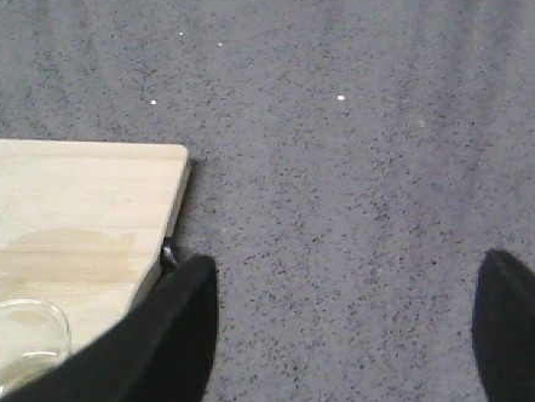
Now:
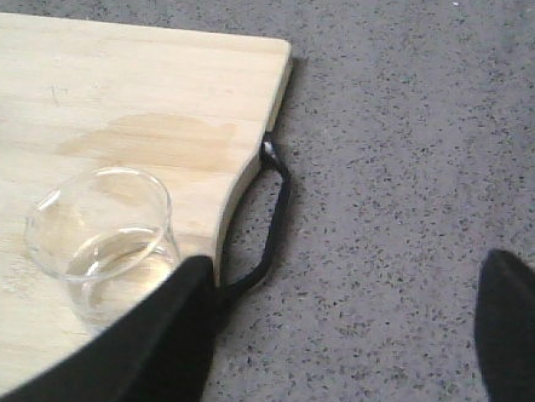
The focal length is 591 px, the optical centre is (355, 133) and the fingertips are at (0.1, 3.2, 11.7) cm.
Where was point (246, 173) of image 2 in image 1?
[146, 281]
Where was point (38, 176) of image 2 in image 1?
out of view
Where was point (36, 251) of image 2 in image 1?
out of view
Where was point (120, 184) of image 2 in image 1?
[21, 314]
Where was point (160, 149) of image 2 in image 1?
[61, 265]
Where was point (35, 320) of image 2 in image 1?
out of view
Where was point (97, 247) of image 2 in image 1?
[1, 372]
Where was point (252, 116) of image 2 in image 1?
[151, 224]
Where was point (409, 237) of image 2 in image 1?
[303, 326]
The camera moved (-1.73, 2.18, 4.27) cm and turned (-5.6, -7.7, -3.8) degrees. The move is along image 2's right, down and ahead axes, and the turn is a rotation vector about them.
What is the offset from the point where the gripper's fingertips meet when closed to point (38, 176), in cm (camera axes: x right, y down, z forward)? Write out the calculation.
In image 1: out of view, so can't triangulate
Depth ≈ 30.3 cm
Right of the camera ≈ -16.1 cm
Down from the camera ≈ 2.2 cm
Offset = (right, down, depth) − fingertips = (-16.1, 2.2, 30.3) − (0.1, 3.2, 11.7) = (-16.2, -1.0, 18.6) cm
Between the fingers? no
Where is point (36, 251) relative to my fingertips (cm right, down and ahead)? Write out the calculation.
In image 1: out of view, so can't triangulate
Depth ≈ 20.6 cm
Right of the camera = (x − centre x) × depth / focal length = (36 − 355) × 20.6 / 591 = -11.1 cm
Down from the camera = (y − centre y) × depth / focal length = (251 − 133) × 20.6 / 591 = 4.1 cm
Offset = (right, down, depth) − fingertips = (-11.1, 4.1, 20.6) − (0.1, 3.2, 11.7) = (-11.2, 0.9, 8.9) cm
Between the fingers? no
